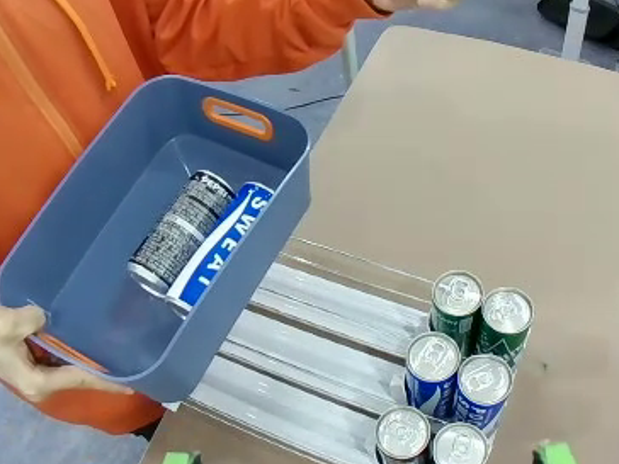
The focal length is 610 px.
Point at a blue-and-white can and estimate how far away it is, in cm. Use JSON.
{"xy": [187, 289], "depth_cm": 50.3}
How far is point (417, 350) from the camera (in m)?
0.58
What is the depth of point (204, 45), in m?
0.63
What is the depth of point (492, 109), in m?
0.94
